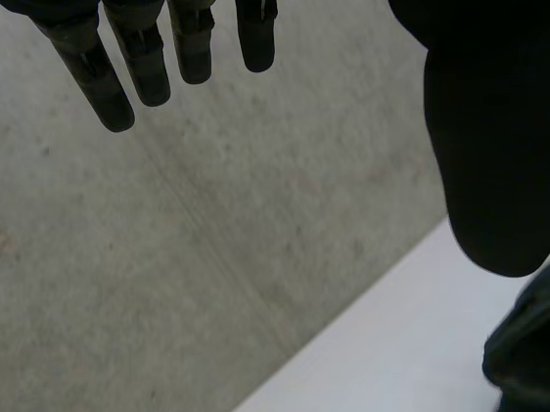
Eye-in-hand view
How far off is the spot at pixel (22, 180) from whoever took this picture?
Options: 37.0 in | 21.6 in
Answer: 21.6 in
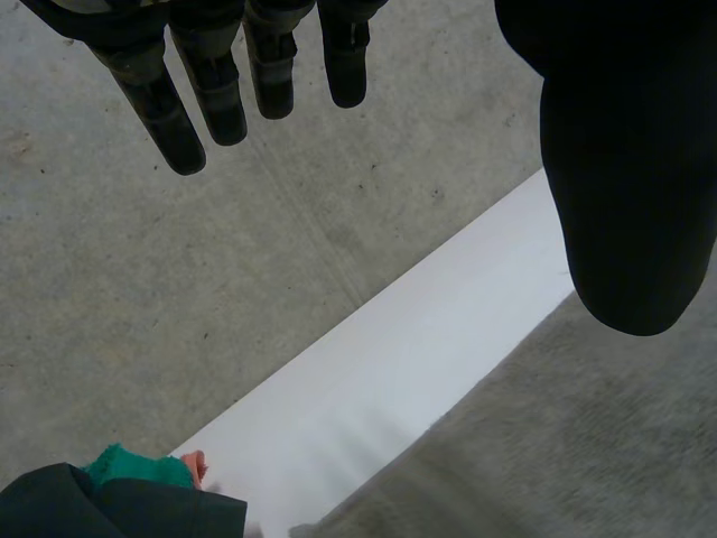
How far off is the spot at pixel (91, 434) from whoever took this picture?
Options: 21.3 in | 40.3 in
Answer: 21.3 in
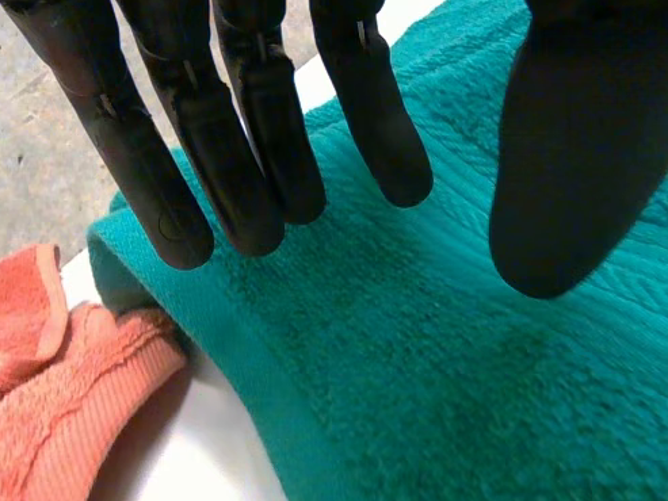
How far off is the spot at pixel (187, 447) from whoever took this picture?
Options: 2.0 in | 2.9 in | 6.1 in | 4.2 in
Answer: 6.1 in
